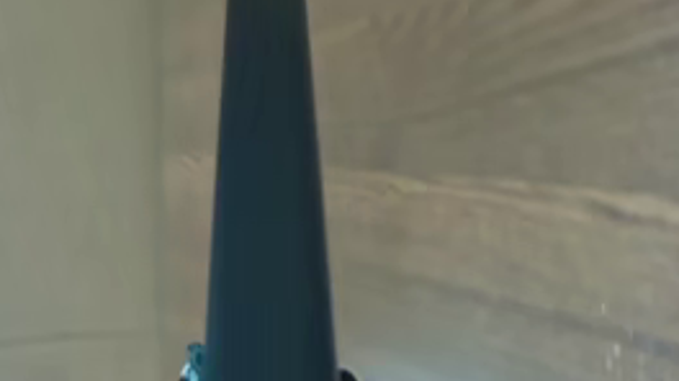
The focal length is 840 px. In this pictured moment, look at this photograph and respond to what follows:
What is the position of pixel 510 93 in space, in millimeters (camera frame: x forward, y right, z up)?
(522, 106, 61)

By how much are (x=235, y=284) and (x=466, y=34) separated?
1.647 ft

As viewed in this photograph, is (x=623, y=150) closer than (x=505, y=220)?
Yes

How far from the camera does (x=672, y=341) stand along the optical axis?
0.438m

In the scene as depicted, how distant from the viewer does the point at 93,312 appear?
1048 millimetres

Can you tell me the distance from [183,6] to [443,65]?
49.0 centimetres

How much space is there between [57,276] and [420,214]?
22.74 inches

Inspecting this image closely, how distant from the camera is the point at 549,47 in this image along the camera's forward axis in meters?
0.492

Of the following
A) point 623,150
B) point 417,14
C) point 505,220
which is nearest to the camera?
point 623,150

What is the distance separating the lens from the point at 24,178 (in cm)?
97.2

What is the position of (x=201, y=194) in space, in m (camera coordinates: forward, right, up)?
(0.953, -0.158, -0.003)

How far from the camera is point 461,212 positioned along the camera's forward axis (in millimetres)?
569

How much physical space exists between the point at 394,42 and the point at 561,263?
216 millimetres

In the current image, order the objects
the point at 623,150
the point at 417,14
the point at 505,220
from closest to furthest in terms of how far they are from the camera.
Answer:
the point at 623,150
the point at 505,220
the point at 417,14

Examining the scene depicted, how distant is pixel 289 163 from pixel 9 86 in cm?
95.0

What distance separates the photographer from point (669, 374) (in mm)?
441

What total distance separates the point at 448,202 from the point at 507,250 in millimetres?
61

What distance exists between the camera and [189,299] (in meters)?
1.002

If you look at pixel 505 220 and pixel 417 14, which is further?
pixel 417 14

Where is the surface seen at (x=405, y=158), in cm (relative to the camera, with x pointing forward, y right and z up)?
(61.9, 4.7, 2.5)

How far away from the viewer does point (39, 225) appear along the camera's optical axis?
992mm

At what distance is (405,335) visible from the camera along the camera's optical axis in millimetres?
635
